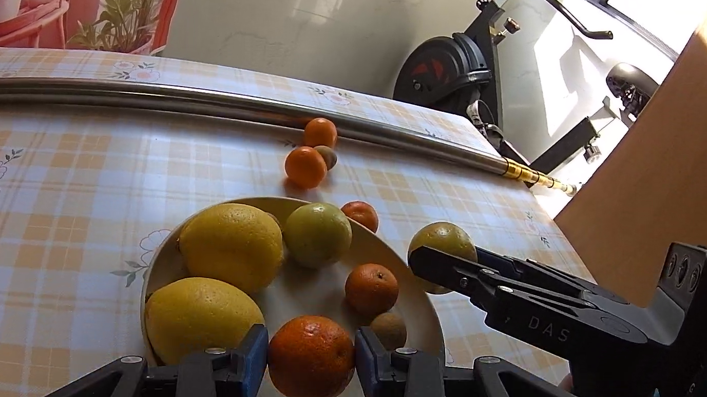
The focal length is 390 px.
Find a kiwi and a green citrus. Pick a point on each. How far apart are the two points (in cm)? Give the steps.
Kiwi: pixel (388, 330), depth ≈ 24.0 cm
Green citrus: pixel (319, 235), depth ≈ 25.5 cm
Offset in the image plane ≈ 7.6 cm
Depth offset = 25.5 − 24.0 = 1.5 cm
Distance = √(offset in the image plane² + depth offset²) = √(7.6² + 1.5²) = 7.7 cm
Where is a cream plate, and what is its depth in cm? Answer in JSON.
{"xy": [424, 307], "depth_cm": 26.8}
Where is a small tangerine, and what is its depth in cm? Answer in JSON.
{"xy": [371, 290], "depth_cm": 25.3}
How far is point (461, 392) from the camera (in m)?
0.09
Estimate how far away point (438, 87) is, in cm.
122.0
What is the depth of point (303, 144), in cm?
40.0
